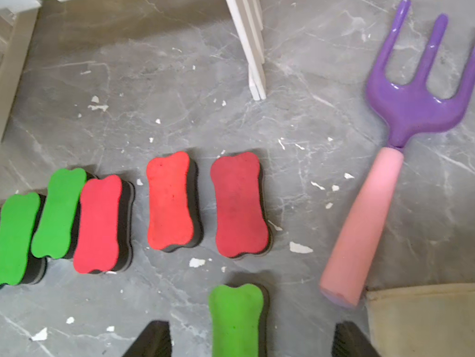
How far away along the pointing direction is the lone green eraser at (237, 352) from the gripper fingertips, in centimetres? Something like 6.1 centimetres.
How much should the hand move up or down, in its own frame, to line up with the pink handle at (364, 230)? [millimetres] You'd move 40 millimetres down.
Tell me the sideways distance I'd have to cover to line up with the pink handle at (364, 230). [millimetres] 75 millimetres to the right, approximately.
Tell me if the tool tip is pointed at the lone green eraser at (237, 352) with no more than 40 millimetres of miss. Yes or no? no
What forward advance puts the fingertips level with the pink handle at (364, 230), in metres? Roughly 0.100 metres.
